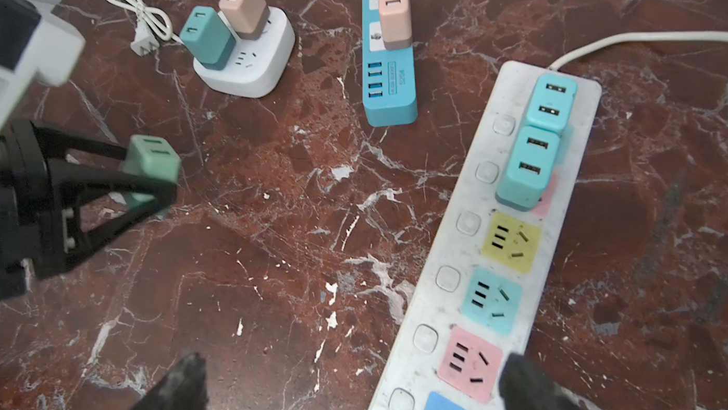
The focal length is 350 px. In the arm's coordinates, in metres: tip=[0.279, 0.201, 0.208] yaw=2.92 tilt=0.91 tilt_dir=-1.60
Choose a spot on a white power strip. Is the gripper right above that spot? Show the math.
White power strip: at (474, 302)
Spot straight below the gripper: (403, 350)
Error right in the picture ~ 0.052 m
Error up in the picture ~ 0.029 m
Picture right, in the arm's axes = (cos(yaw), sin(yaw)) = (cos(2.92), sin(2.92)) = (-0.976, 0.220)
Picture up, in the arm's axes = (-sin(yaw), cos(yaw)) = (-0.220, -0.976)
Move = error right * picture right + error up * picture up = 0.052 * (-0.976, 0.220) + 0.029 * (-0.220, -0.976) = (-0.057, -0.017) m
Target = tip + move = (0.279, 0.201) + (-0.057, -0.017) = (0.222, 0.184) m
Length of the move = sqrt((-0.057)**2 + (-0.017)**2) = 0.059 m
Lined up (within 0.02 m)? 0.059 >= 0.02, so no
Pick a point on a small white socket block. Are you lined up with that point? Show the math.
Small white socket block: at (249, 76)
Spot straight below the gripper: (403, 350)
Error right in the picture ~ -0.145 m
Error up in the picture ~ 0.243 m
Picture right, in the arm's axes = (cos(yaw), sin(yaw)) = (cos(2.92), sin(2.92)) = (-0.976, 0.220)
Picture up, in the arm's axes = (-sin(yaw), cos(yaw)) = (-0.220, -0.976)
Move = error right * picture right + error up * picture up = -0.145 * (-0.976, 0.220) + 0.243 * (-0.220, -0.976) = (0.088, -0.269) m
Target = tip + move = (0.279, 0.201) + (0.088, -0.269) = (0.367, -0.068) m
Length of the move = sqrt(0.088**2 + (-0.269)**2) = 0.283 m
Lined up (within 0.02 m)? 0.283 >= 0.02, so no
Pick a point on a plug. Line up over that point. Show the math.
Plug: at (395, 0)
Spot straight below the gripper: (403, 350)
Error right in the picture ~ 0.014 m (measured parallel to the ground, though from here the point appears left of the landing spot)
Error up in the picture ~ 0.256 m
Picture right, in the arm's axes = (cos(yaw), sin(yaw)) = (cos(2.92), sin(2.92)) = (-0.976, 0.220)
Picture up, in the arm's axes = (-sin(yaw), cos(yaw)) = (-0.220, -0.976)
Move = error right * picture right + error up * picture up = 0.014 * (-0.976, 0.220) + 0.256 * (-0.220, -0.976) = (-0.070, -0.247) m
Target = tip + move = (0.279, 0.201) + (-0.070, -0.247) = (0.209, -0.046) m
Length of the move = sqrt((-0.070)**2 + (-0.247)**2) = 0.257 m
Lined up before the move (within 0.02 m)? 0.257 >= 0.02, so no
